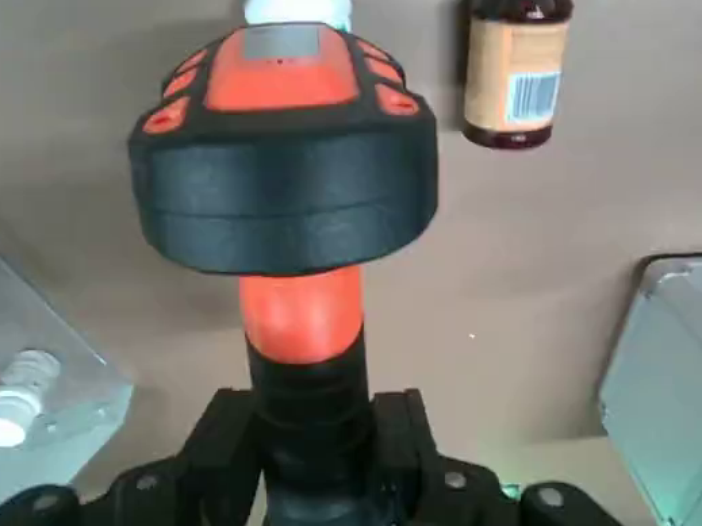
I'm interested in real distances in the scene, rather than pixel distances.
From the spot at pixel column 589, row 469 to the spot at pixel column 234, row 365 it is 36.1 centimeters.
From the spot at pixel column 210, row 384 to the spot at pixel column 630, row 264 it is 31.2 centimeters.
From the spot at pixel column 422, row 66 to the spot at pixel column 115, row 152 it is 16.9 centimeters.
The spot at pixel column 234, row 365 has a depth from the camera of 38.4 centimeters.
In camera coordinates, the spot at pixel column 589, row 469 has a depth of 50.7 centimeters.
